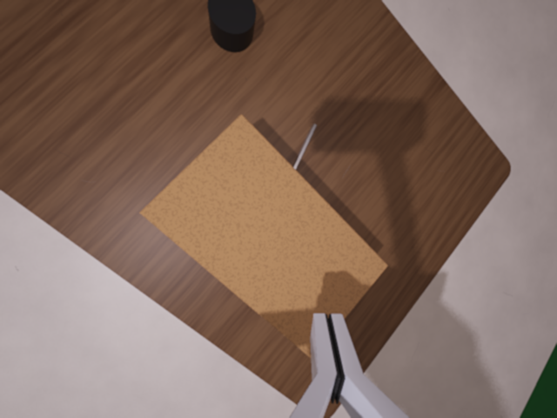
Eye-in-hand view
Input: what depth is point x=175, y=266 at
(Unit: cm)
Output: Looks like 19.1 cm.
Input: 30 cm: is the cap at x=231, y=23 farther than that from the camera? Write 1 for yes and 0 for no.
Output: 0
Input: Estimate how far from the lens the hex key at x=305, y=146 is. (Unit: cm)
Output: Depth: 20.7 cm.
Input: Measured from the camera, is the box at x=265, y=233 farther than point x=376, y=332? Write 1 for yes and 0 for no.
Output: 0
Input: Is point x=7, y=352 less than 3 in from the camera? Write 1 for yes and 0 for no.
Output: 0
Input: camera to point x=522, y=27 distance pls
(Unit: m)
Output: Estimated at 0.263 m.
